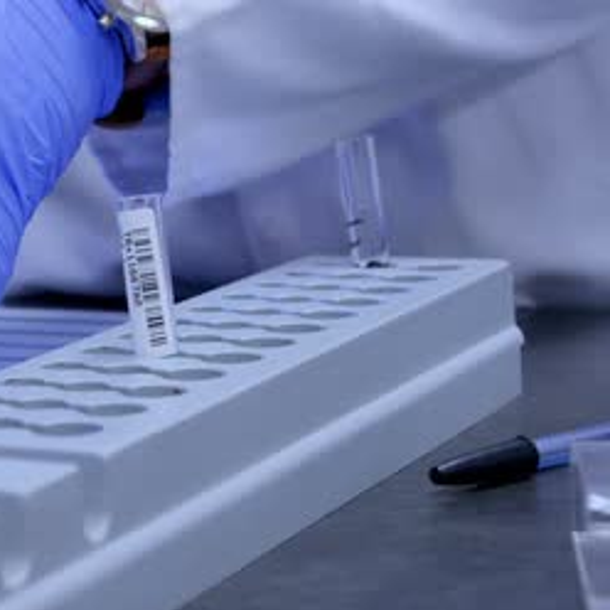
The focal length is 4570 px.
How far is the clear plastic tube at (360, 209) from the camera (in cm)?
132.5
